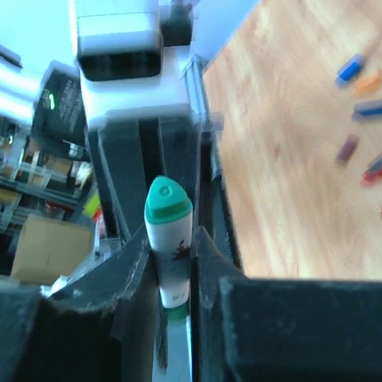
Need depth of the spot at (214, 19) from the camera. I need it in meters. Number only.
0.758
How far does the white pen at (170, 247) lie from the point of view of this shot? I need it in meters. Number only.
0.111
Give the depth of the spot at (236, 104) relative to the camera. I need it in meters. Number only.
0.628
